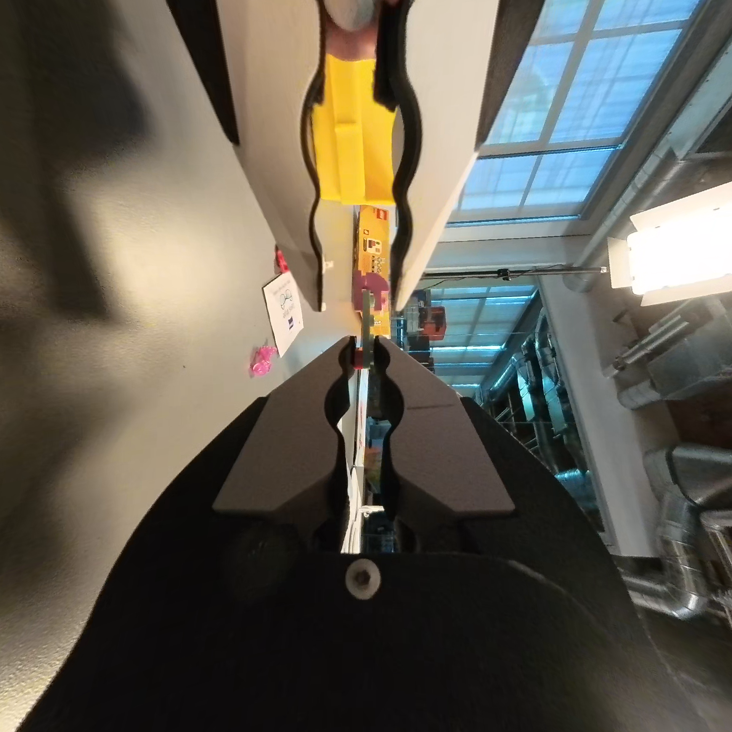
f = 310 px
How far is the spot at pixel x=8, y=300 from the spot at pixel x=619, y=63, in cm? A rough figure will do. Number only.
376
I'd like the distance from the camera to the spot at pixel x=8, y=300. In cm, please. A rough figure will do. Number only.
7
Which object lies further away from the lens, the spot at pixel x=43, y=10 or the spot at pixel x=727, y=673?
spot at pixel x=727, y=673
